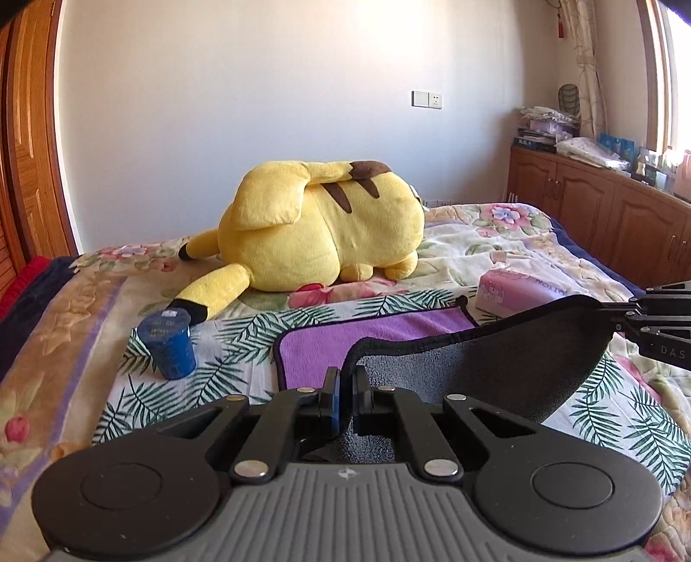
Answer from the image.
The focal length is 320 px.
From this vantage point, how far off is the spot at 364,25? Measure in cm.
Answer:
109.9 cm, roughly.
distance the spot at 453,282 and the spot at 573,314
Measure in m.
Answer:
Roughly 0.385 m.
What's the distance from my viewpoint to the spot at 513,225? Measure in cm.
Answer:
84.5 cm from the camera.
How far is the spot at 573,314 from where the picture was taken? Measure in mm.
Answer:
Maybe 199 mm.
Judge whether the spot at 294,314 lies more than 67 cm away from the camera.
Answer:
No
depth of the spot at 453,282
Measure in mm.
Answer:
About 580 mm.
